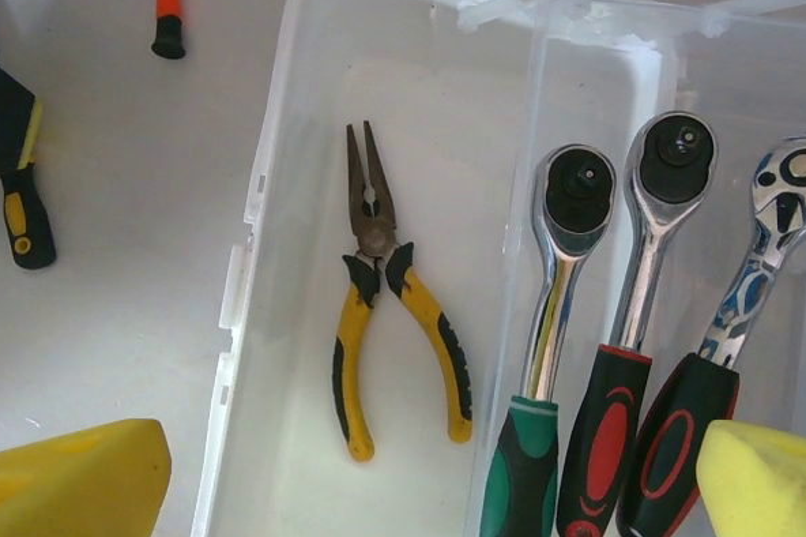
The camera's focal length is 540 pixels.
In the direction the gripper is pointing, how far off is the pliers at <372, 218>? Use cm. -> 17.4 cm
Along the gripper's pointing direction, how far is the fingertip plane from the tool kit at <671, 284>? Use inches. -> 6.3 in
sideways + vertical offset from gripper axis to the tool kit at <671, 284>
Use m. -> right by 0.117 m; down by 0.057 m
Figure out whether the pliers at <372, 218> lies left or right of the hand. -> left
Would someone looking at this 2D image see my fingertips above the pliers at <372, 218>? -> no
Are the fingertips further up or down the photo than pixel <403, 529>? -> up
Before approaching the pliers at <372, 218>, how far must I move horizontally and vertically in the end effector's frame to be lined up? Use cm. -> left by 2.9 cm; down by 2.9 cm
